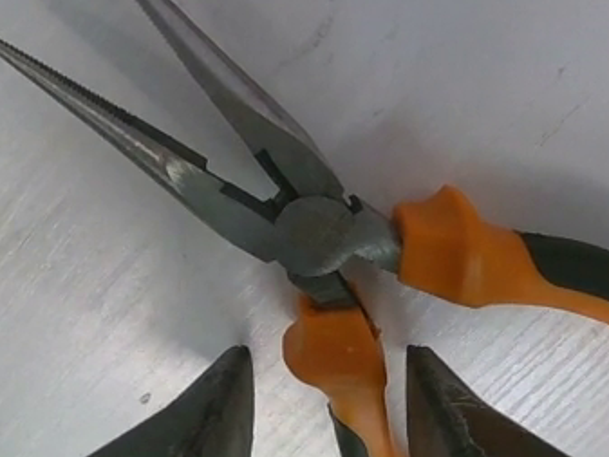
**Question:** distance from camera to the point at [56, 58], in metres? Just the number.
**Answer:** 0.12

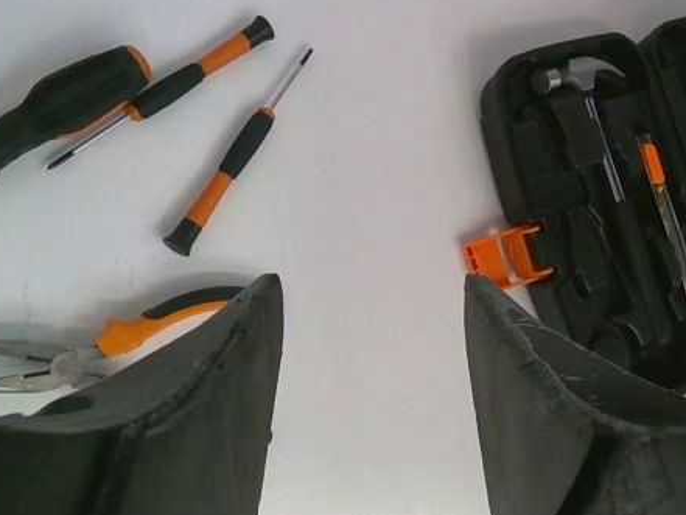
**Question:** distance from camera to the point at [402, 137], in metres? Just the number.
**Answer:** 0.38

